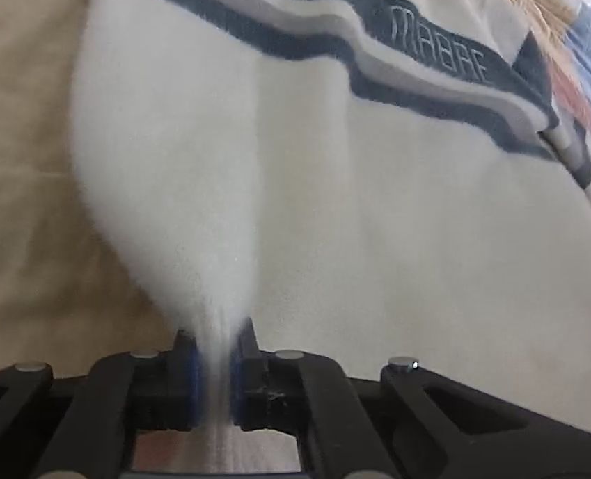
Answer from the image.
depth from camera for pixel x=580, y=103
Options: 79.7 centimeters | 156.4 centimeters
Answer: 79.7 centimeters
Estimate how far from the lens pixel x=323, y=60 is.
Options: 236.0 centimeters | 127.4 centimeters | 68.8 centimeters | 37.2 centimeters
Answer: 37.2 centimeters
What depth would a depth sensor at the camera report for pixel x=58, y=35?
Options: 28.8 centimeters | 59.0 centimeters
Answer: 28.8 centimeters
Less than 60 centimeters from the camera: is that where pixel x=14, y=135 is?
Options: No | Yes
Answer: Yes
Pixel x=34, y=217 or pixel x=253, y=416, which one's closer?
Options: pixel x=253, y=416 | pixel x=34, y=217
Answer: pixel x=253, y=416
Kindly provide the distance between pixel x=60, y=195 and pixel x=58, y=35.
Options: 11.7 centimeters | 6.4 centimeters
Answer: 11.7 centimeters
